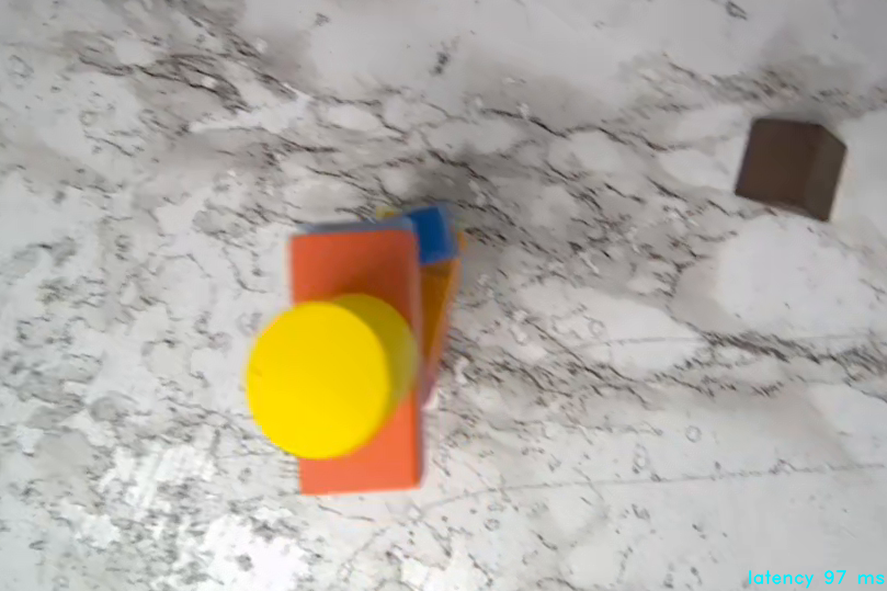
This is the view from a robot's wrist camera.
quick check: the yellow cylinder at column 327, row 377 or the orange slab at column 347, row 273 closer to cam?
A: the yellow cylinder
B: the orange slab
A: the yellow cylinder
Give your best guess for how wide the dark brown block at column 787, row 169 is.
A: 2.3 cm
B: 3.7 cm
B: 3.7 cm
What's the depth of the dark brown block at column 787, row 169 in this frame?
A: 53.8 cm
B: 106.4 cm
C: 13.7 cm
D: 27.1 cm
D: 27.1 cm
